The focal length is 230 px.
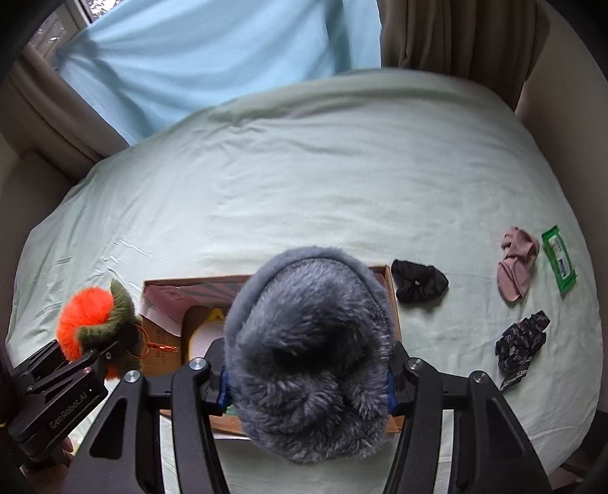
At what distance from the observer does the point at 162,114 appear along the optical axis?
2.447 ft

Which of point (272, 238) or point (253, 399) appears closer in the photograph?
point (253, 399)

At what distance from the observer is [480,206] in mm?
312

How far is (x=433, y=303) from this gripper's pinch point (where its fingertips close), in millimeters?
234

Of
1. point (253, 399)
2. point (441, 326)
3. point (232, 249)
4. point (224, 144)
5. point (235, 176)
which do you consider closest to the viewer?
point (253, 399)

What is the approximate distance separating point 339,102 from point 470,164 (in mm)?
321

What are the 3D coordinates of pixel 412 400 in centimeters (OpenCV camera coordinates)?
(3.5, 4.6, 6.0)

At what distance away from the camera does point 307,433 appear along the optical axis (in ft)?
0.20

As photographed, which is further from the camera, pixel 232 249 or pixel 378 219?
pixel 232 249

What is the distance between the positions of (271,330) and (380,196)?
344mm

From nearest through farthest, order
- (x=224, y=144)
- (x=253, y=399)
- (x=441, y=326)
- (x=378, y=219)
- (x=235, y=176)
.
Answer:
(x=253, y=399) → (x=441, y=326) → (x=378, y=219) → (x=235, y=176) → (x=224, y=144)

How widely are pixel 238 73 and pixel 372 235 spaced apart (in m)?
0.81

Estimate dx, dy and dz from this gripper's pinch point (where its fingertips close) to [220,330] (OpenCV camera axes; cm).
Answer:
(-11.8, 6.4, 17.8)

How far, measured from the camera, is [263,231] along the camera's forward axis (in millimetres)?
377

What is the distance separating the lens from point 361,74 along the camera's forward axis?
0.45 m

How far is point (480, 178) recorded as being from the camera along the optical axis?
0.33 m

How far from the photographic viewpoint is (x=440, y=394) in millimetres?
56

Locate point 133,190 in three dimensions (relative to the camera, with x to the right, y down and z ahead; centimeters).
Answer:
(-50.1, -20.4, 53.2)

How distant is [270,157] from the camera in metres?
0.44

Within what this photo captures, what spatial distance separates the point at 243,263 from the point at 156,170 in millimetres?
444

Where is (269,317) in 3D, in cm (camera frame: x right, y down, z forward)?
(-1.0, 1.7, 6.8)

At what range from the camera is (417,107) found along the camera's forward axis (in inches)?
16.30

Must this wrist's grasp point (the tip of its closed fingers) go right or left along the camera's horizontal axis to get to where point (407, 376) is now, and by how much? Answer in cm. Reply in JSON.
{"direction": "right", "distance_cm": 3.6}

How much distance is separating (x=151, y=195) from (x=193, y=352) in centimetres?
42.2

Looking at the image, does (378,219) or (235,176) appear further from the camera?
(235,176)

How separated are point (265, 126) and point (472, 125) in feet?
1.63

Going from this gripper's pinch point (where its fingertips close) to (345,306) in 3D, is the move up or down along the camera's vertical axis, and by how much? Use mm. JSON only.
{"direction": "up", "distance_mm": 22}
